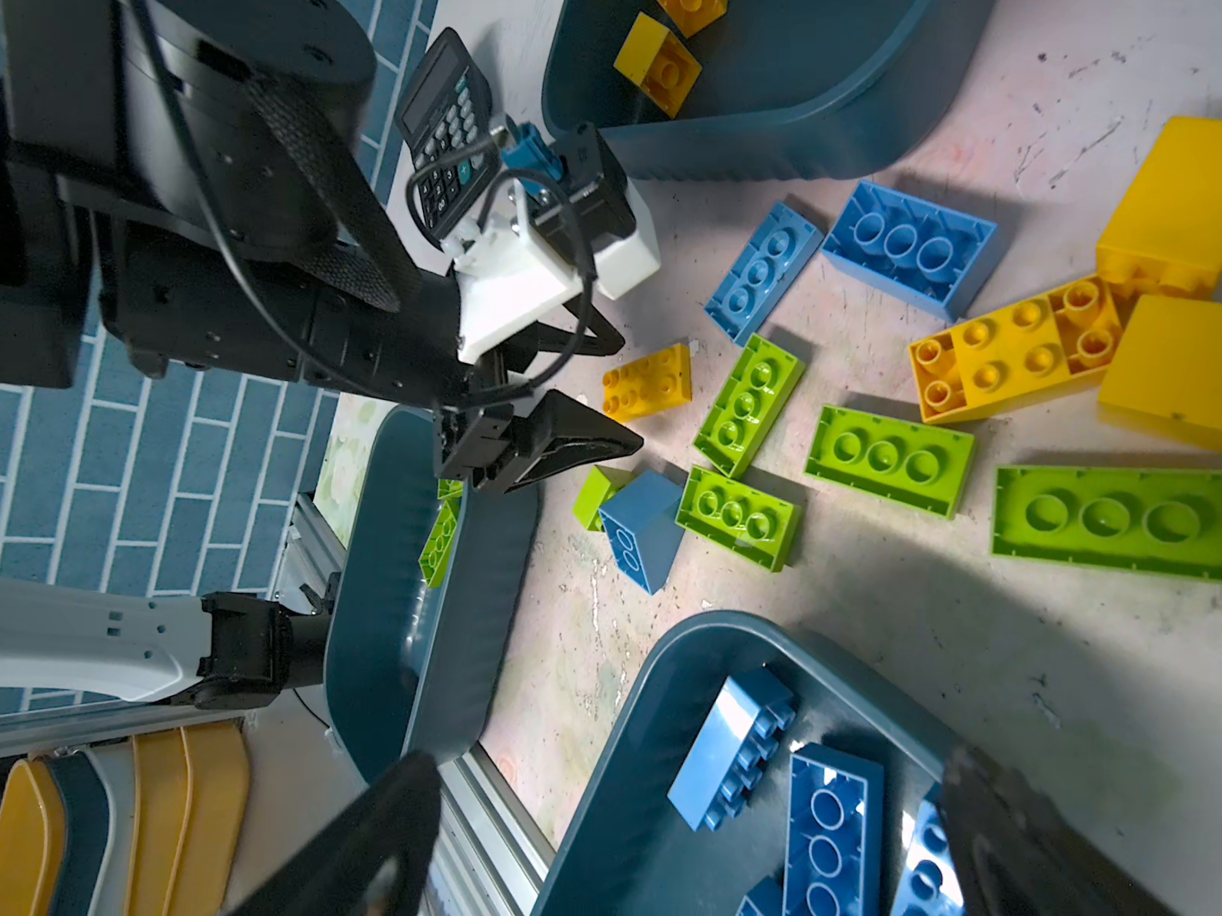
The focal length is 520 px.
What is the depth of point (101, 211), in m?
0.14
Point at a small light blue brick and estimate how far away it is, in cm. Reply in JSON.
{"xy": [640, 526], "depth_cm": 26.8}
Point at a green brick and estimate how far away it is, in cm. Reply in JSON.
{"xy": [1096, 517], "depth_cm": 17.2}
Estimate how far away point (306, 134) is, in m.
0.13
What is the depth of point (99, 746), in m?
0.64
